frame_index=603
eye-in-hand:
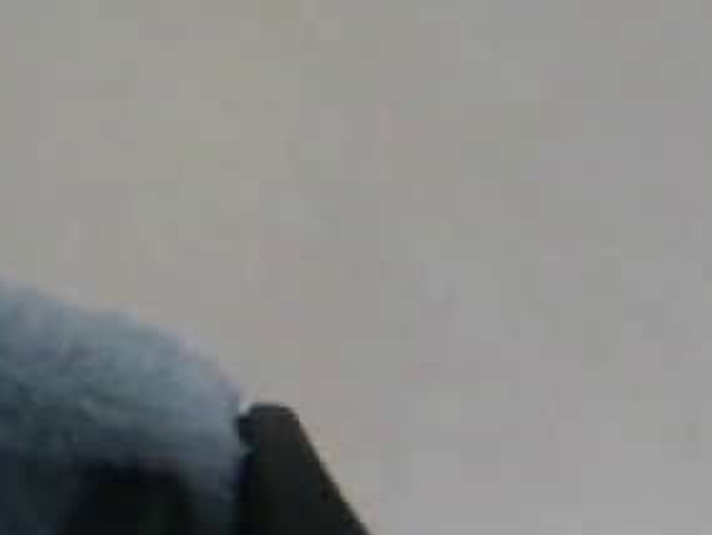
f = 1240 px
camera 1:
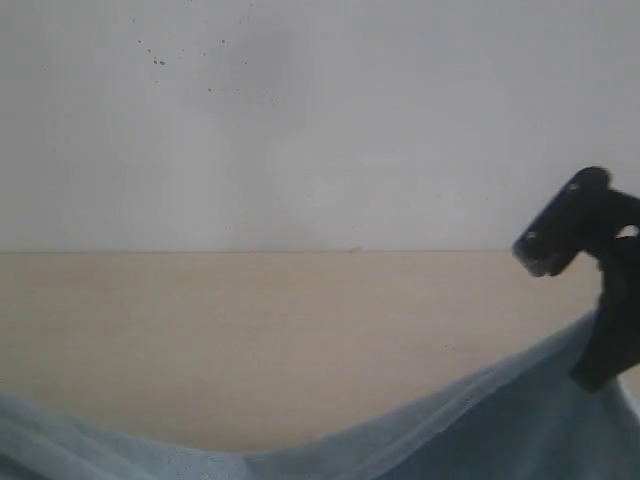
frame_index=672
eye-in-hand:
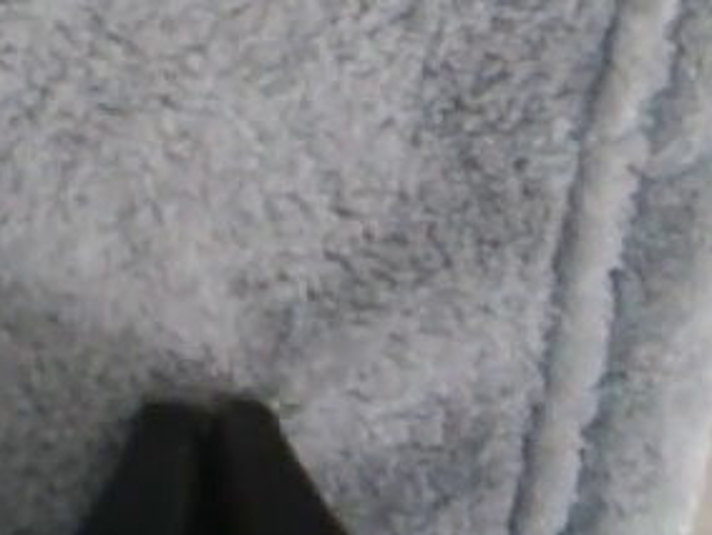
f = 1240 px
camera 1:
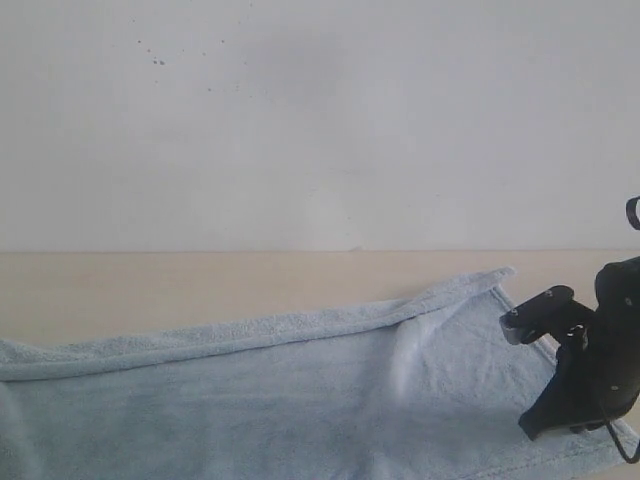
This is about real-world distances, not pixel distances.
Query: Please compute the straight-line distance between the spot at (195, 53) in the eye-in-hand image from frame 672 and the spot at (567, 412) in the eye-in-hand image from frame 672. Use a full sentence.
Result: The real-world distance between the spot at (195, 53) in the eye-in-hand image from frame 672 and the spot at (567, 412) in the eye-in-hand image from frame 672 is approximately 5.4 centimeters.
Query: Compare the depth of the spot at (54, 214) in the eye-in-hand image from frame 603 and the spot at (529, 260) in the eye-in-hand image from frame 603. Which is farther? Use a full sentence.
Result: Comparing the spot at (54, 214) in the eye-in-hand image from frame 603 with the spot at (529, 260) in the eye-in-hand image from frame 603, the object at greater depth is the spot at (529, 260) in the eye-in-hand image from frame 603.
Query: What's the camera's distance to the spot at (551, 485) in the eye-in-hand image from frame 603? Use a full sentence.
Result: The distance between the lens and the spot at (551, 485) in the eye-in-hand image from frame 603 is 44.0 centimeters.
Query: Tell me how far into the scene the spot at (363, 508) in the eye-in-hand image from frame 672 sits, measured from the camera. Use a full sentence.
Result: The z-distance from the camera to the spot at (363, 508) in the eye-in-hand image from frame 672 is 12.7 centimeters.
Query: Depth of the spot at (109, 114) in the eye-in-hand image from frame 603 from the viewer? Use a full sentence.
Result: From the lens, the spot at (109, 114) in the eye-in-hand image from frame 603 is about 31.9 centimeters away.
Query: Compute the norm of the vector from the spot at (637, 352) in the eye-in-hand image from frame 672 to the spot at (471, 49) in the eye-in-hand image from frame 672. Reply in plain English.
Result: Straight-line distance, the spot at (637, 352) in the eye-in-hand image from frame 672 to the spot at (471, 49) in the eye-in-hand image from frame 672: 3.7 centimeters.
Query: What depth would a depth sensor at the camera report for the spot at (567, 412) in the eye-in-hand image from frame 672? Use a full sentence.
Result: The spot at (567, 412) in the eye-in-hand image from frame 672 appears at a camera distance of 13.2 centimeters.
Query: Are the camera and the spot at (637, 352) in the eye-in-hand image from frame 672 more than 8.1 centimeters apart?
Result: yes
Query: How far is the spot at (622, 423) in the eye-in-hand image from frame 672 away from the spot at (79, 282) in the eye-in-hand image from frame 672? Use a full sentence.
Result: The segment joining the spot at (622, 423) in the eye-in-hand image from frame 672 and the spot at (79, 282) in the eye-in-hand image from frame 672 has a length of 5.9 centimeters.
